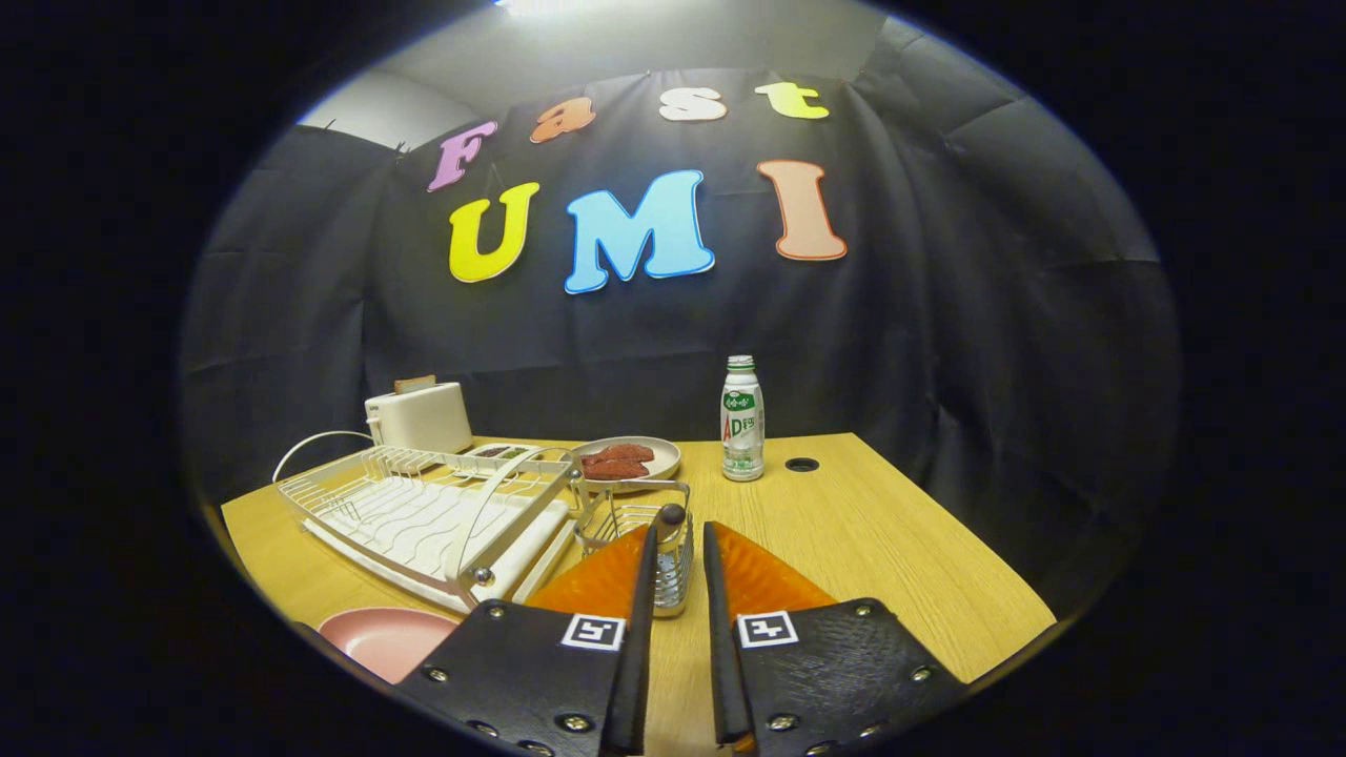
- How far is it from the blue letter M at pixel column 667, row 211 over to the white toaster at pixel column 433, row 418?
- 684mm
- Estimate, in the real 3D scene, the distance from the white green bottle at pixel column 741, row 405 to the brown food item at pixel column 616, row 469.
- 216mm
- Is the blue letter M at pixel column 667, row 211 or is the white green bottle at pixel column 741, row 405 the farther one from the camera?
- the blue letter M
